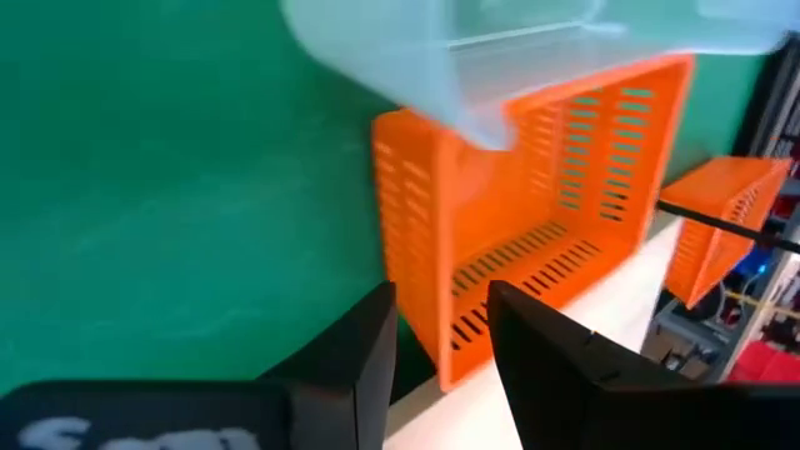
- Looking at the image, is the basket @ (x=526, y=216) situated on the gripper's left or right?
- For the basket @ (x=526, y=216), it's right.
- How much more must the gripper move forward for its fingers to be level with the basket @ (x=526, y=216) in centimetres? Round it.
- 13 centimeters in the pointing direction.
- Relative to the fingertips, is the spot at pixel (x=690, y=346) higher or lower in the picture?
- The spot at pixel (x=690, y=346) is lower in the picture.
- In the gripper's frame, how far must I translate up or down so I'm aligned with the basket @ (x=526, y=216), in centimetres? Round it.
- Move 2 centimeters down.
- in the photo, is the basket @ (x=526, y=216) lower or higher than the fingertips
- The basket @ (x=526, y=216) is higher in the photo.
